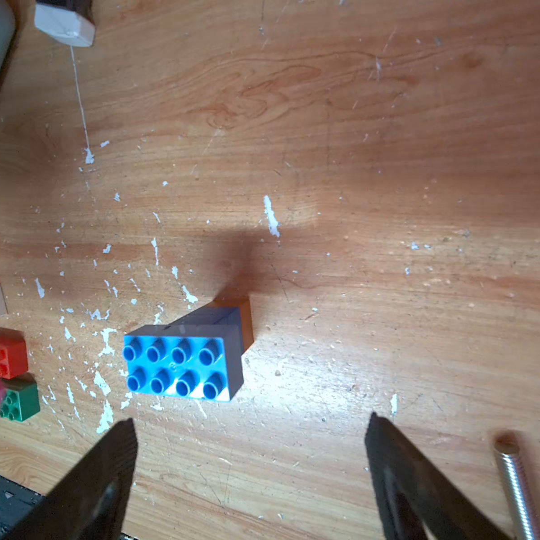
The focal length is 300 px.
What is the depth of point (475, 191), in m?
0.168
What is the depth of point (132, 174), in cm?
25.1
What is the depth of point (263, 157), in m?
0.209
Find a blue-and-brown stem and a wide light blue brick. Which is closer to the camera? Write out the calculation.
Blue-and-brown stem: at (245, 317), depth ≈ 21.7 cm
Wide light blue brick: at (179, 366), depth ≈ 16.0 cm
Comparison: 16.0 < 21.7
Closer to the camera: wide light blue brick
